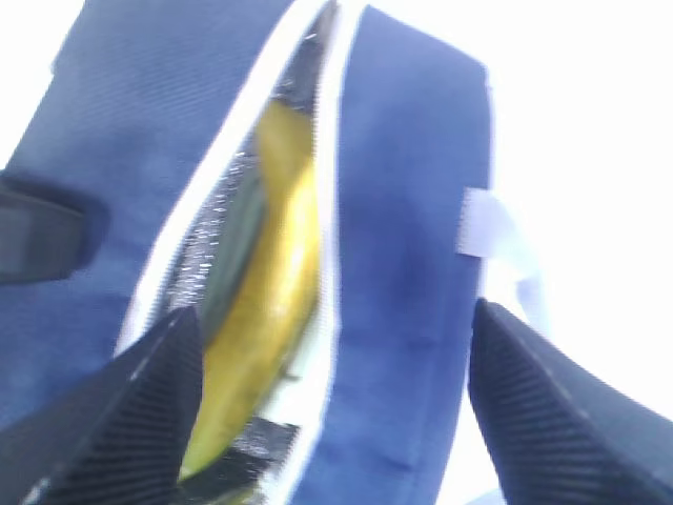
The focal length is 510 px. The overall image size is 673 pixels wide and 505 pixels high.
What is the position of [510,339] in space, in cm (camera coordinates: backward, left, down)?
(-9.8, -3.3, 2.0)

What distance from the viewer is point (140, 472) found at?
3.41 inches

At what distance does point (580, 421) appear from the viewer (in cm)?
7.3

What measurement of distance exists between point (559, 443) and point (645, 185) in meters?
0.305

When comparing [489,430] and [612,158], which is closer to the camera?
[489,430]

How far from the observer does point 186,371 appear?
0.109 metres

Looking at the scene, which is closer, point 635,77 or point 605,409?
point 605,409

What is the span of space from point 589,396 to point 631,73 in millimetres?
330

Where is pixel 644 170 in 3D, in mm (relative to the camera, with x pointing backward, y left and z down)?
(-332, -194, -40)

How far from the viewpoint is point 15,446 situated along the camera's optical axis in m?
0.068

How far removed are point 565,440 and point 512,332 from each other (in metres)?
0.027

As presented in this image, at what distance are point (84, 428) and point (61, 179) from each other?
126 millimetres

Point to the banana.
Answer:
[279,274]

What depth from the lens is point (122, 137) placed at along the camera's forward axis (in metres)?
0.175

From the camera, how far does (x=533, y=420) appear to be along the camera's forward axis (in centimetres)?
8.7

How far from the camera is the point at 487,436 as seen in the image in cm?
10.9

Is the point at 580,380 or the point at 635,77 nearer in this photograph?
the point at 580,380

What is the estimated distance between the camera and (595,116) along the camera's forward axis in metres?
0.343
